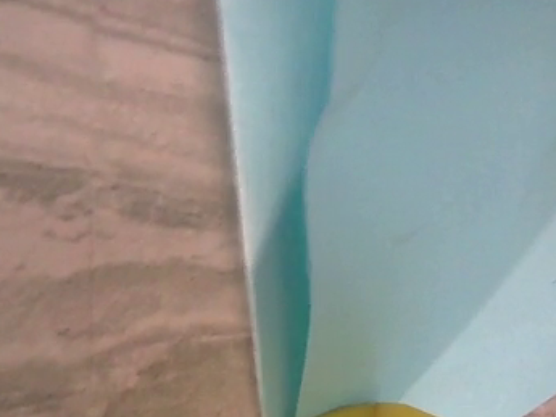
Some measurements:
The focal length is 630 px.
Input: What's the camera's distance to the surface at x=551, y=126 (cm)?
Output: Approximately 9.9 cm.
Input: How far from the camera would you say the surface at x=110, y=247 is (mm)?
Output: It's about 70 mm away.
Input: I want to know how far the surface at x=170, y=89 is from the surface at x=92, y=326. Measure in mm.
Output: approx 27 mm
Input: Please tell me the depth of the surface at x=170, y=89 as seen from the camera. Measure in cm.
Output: Looks like 6.8 cm.
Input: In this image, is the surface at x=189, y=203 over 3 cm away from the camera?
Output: Yes
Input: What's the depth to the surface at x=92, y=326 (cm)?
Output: It's roughly 7.1 cm from the lens.
